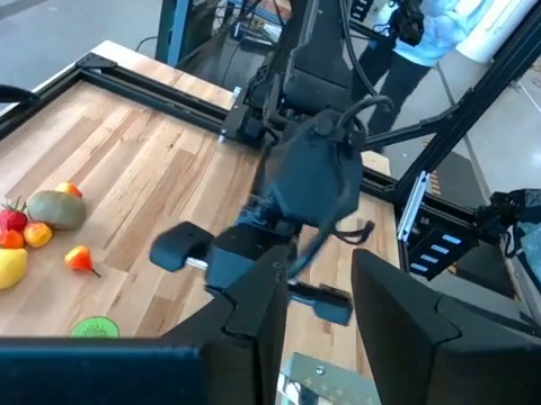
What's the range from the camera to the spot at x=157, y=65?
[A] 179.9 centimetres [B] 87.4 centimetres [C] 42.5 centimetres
B

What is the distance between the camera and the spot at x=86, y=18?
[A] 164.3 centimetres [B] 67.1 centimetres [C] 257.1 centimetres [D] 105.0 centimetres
C

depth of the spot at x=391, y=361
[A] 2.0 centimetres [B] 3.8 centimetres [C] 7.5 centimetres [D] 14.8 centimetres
C

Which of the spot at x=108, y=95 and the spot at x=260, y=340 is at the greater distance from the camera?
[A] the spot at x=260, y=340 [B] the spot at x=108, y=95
B

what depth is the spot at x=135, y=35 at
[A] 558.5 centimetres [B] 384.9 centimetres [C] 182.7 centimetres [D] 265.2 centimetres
D

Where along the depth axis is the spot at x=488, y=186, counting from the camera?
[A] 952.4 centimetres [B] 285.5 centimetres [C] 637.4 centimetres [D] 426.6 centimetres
B

